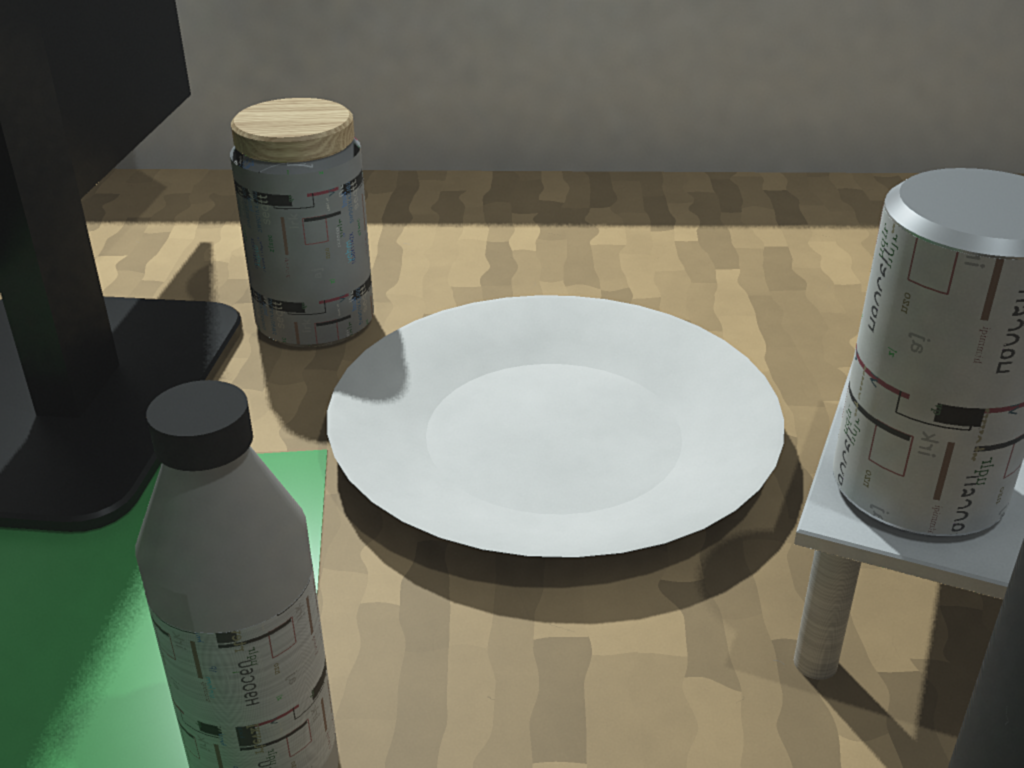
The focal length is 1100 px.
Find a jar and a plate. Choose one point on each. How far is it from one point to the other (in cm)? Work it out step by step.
Jar: pixel (303, 220), depth ≈ 63.6 cm
Plate: pixel (555, 426), depth ≈ 61.1 cm
Gap across the image ≈ 18.6 cm
Depth gap = 63.6 - 61.1 = 2.5 cm
Total distance = √(gap across the image² + depth gap²) = √(18.6² + 2.5²) = 18.8 cm
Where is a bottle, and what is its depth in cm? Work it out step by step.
Pixel: (232, 591)
Opposite edges: (145, 591), (312, 567)
Apparent size = √((312 - 145)² + (591 - 567)²) = 169 px
True size ≈ 5.3 cm
Depth = focal length × true size / apparent size = 1100 × 5.3 / 169 = 34.5 cm
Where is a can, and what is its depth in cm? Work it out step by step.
Pixel: (940, 358)
Opposite edges: (914, 533), (985, 169)
Apparent size = √((985 - 914)² + (533 - 169)²) = 371 px
True size ≈ 13.3 cm
Depth = focal length × true size / apparent size = 1100 × 13.3 / 371 = 39.4 cm
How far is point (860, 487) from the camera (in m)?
0.414
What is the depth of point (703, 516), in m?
0.520
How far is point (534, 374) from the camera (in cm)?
65.5
